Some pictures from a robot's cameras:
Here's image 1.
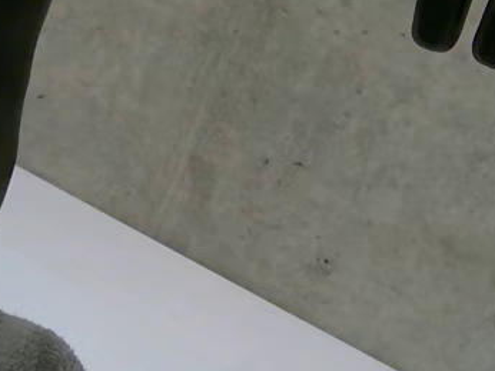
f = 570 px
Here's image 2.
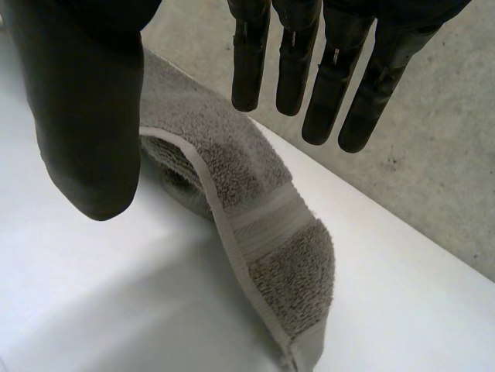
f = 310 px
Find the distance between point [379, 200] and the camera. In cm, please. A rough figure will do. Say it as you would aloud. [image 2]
fifty-five centimetres
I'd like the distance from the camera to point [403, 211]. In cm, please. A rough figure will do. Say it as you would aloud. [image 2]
fifty-three centimetres
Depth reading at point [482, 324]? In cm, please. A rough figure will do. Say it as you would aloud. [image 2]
thirty-seven centimetres
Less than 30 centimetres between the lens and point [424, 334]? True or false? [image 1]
false
